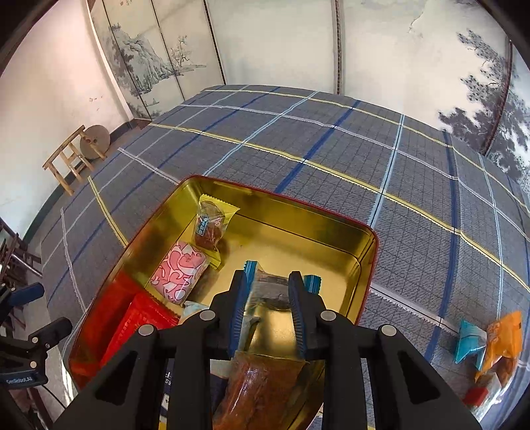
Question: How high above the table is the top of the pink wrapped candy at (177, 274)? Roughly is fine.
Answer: Its top is 1 inch up.

